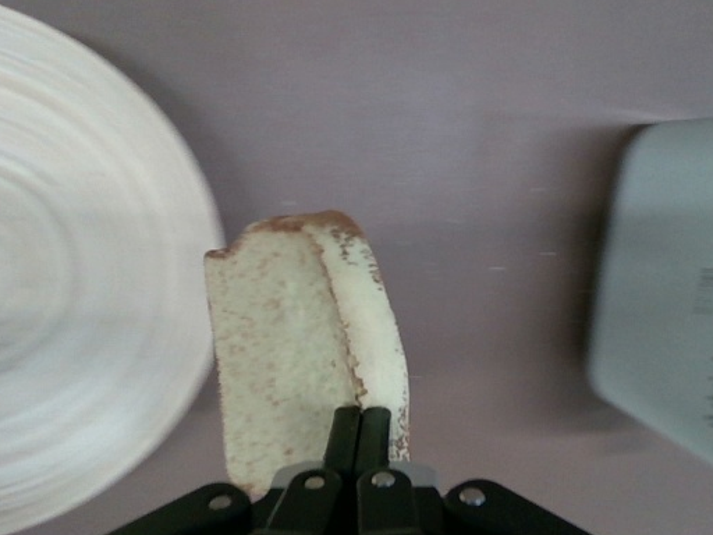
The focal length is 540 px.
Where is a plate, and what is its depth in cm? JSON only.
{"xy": [82, 216], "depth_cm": 32.2}
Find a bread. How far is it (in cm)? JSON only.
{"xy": [308, 346], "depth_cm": 17.0}
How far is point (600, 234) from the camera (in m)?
0.459
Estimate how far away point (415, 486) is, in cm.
12.2
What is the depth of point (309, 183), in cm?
37.3
